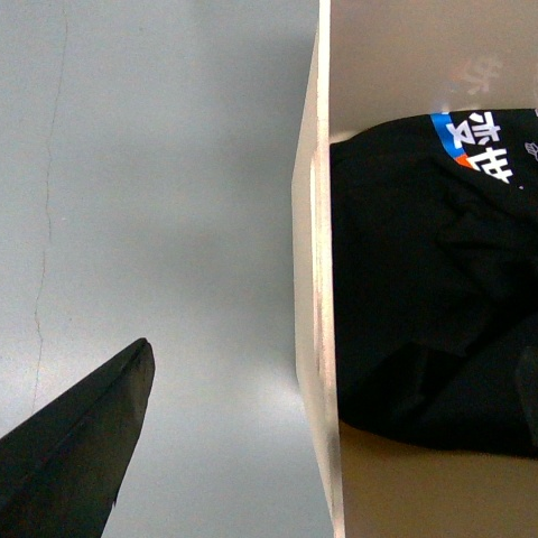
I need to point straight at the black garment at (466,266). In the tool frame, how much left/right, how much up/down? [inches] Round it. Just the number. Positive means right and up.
(5, -3)
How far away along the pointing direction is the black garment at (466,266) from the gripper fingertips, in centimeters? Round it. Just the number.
20
